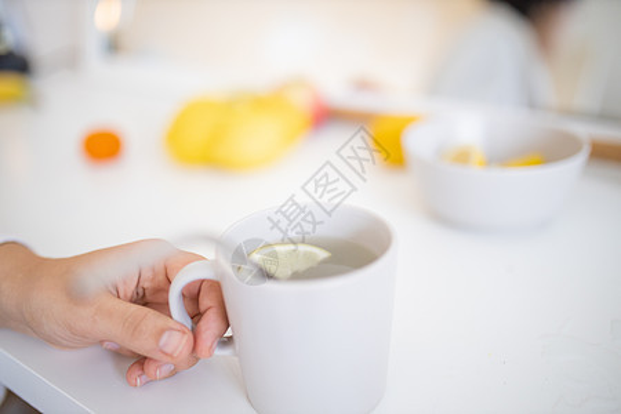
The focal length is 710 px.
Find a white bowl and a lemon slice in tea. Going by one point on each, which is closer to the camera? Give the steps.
White bowl: at (494, 182), depth ~ 51.9 cm
Lemon slice in tea: at (287, 258), depth ~ 38.8 cm
Compare the depths: 38.8 < 51.9
Closer: lemon slice in tea
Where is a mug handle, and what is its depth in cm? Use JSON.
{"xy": [178, 300], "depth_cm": 37.9}
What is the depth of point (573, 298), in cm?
47.8
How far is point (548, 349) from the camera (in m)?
0.432
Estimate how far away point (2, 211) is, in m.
0.629
